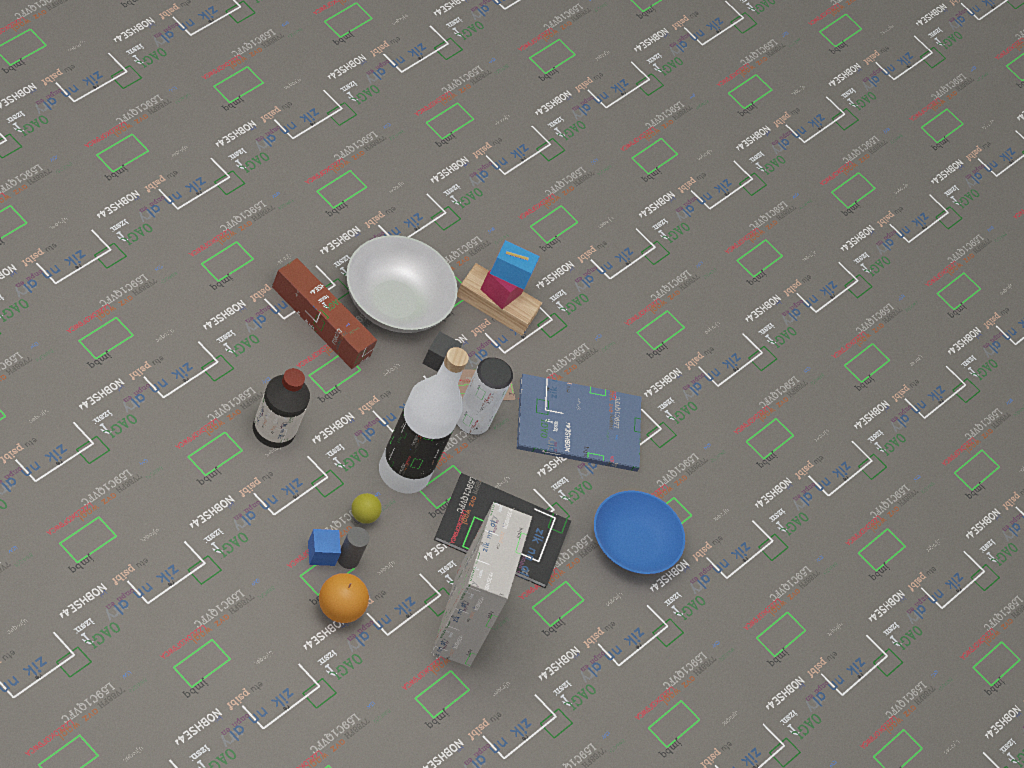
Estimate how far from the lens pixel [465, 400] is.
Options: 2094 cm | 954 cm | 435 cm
435 cm
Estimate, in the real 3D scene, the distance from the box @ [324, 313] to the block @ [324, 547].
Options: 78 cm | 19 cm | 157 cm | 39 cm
39 cm
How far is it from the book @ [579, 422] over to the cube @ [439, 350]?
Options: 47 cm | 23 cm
23 cm
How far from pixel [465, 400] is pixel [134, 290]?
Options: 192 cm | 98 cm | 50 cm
50 cm
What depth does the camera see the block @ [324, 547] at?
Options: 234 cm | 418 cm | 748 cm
418 cm
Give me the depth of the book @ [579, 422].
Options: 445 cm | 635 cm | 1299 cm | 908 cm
445 cm
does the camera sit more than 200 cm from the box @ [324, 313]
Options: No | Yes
Yes
